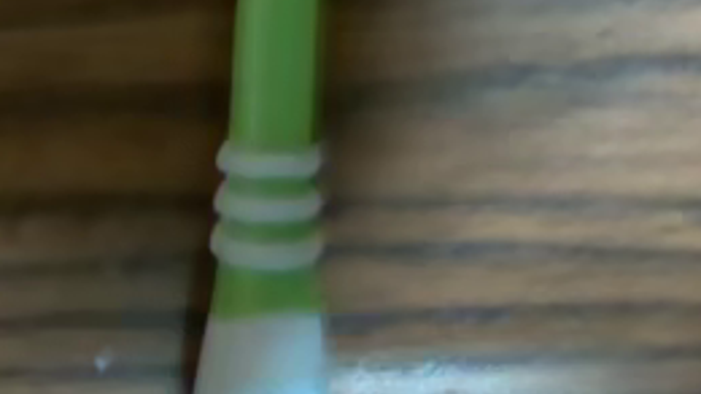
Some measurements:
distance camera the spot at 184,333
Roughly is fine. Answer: 8 cm
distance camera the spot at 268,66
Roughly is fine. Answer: 7 cm
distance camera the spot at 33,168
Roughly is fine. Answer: 8 cm
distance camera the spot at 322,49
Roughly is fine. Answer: 7 cm
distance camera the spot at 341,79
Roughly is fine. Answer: 8 cm
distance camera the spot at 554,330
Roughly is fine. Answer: 9 cm
